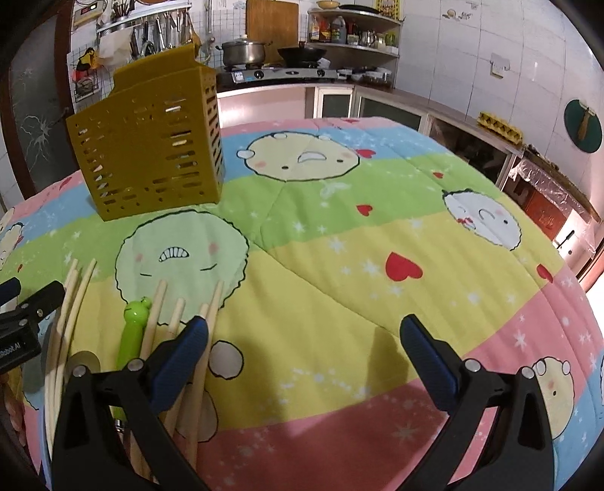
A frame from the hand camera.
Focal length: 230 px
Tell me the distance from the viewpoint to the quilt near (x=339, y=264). Around 6 in.
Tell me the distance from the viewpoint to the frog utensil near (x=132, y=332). Around 4 in.
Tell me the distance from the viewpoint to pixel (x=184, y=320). Around 5 in.
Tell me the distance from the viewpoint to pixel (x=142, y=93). Around 5 in.
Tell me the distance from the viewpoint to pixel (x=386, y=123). Around 15 in.
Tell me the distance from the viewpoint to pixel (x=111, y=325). Around 4 in.
